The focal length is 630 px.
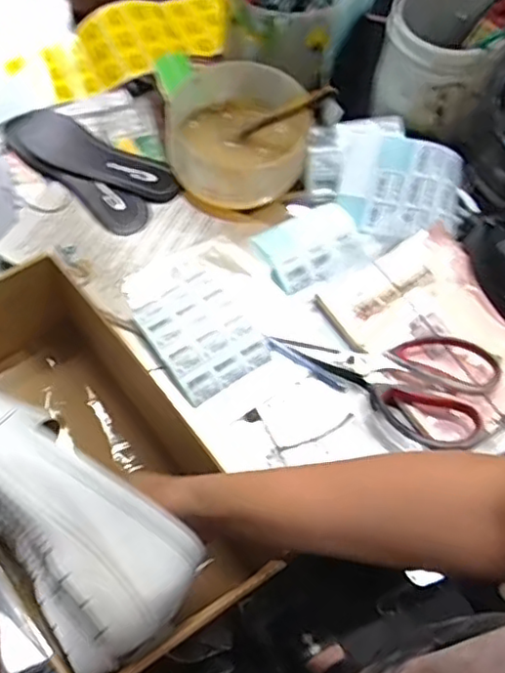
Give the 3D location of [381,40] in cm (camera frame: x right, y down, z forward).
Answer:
(13.4, -31.3, 74.5)

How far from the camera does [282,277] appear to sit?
68.1 cm

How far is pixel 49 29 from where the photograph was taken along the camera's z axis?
86.3cm

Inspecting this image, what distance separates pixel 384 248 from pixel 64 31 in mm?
513

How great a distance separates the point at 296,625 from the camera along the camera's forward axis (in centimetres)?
115.0

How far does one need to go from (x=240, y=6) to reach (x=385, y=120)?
0.194 metres

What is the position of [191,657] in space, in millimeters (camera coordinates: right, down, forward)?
(-69, 368, 681)

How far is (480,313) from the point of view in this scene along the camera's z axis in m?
0.665

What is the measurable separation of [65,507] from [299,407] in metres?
0.293

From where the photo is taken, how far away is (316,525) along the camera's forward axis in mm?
386

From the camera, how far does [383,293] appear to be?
66.9 centimetres

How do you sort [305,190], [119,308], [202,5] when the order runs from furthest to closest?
1. [202,5]
2. [305,190]
3. [119,308]

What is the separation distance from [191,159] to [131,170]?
0.101 m

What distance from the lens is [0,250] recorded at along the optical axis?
0.658 m

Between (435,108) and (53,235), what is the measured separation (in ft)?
1.410

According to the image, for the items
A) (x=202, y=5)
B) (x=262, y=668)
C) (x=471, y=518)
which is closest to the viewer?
(x=471, y=518)

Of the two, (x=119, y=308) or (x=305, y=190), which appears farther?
(x=305, y=190)

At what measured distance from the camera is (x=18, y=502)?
14.36 inches

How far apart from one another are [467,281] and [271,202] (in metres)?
0.222

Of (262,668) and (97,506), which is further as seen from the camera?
(262,668)

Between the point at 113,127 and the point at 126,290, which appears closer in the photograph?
the point at 126,290

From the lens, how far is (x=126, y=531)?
1.256ft

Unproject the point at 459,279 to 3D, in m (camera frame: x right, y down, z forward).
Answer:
(0.205, -0.053, 0.678)
